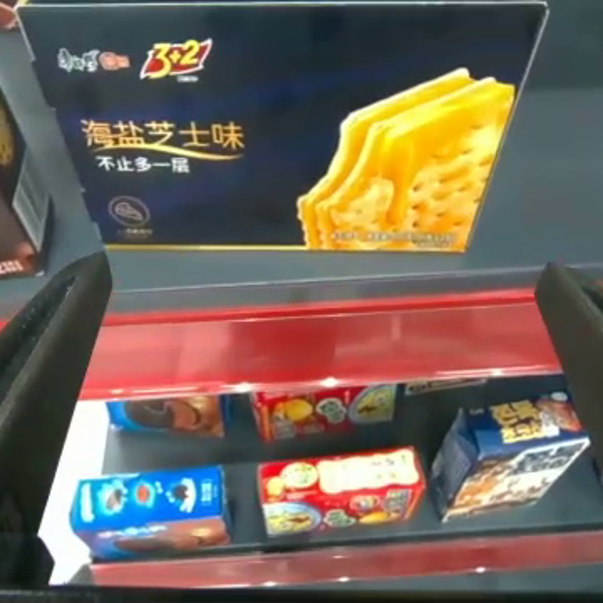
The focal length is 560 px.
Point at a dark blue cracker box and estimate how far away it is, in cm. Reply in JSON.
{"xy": [143, 513], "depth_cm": 49.6}
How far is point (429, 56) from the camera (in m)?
0.172
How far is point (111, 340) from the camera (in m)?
0.242
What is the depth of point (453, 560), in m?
0.554
